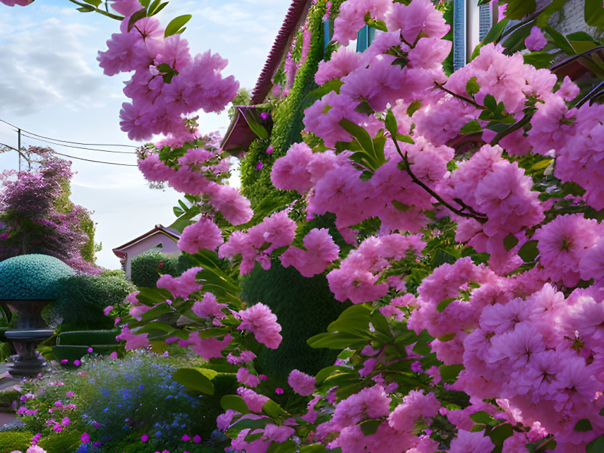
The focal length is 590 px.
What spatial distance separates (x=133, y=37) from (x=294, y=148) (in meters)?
0.68

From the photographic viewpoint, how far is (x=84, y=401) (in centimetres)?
641

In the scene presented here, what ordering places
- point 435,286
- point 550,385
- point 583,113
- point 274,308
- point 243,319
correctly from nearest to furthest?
point 550,385 → point 583,113 → point 435,286 → point 243,319 → point 274,308

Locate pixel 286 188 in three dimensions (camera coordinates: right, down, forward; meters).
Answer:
(-0.06, -0.14, 2.15)

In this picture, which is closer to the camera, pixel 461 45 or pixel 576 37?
pixel 576 37

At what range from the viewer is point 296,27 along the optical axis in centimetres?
1090

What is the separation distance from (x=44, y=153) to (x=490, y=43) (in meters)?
22.8

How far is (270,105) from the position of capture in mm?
2915

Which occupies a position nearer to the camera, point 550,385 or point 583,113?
point 550,385

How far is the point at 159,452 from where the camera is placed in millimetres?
4645

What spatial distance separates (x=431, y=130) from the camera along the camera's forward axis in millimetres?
1661

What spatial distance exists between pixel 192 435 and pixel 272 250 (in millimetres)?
3681

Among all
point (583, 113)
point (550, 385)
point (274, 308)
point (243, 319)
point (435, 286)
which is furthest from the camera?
point (274, 308)

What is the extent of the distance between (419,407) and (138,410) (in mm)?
4507

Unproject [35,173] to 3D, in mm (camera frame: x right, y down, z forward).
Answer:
(-9386, -1850, 20492)

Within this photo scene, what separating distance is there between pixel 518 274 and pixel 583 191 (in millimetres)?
384

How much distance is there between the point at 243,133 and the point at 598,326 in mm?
12080

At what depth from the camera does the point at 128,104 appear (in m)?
1.90

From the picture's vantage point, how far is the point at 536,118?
4.77 feet

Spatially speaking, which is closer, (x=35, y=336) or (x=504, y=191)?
(x=504, y=191)

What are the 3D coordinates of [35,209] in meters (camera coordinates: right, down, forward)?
(-9.31, -0.60, 20.31)

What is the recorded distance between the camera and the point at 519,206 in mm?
1422

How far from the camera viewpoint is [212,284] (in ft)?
8.07
